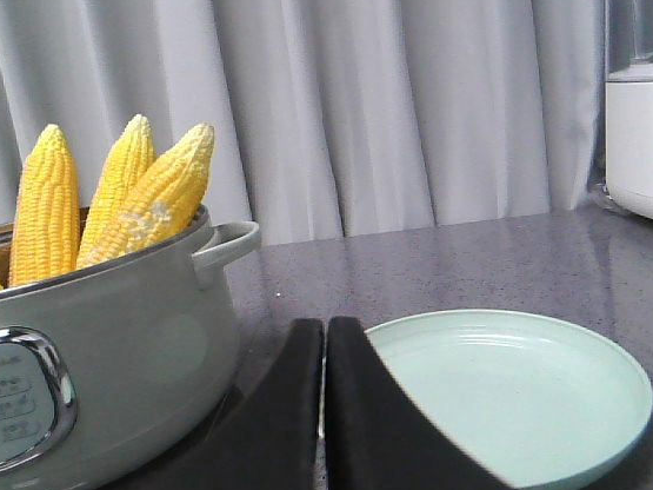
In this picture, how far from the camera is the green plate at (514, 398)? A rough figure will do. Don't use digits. thirty-seven centimetres
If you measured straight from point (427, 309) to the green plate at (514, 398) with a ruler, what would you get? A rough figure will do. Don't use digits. eighteen centimetres
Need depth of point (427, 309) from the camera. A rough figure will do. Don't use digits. fifty-five centimetres
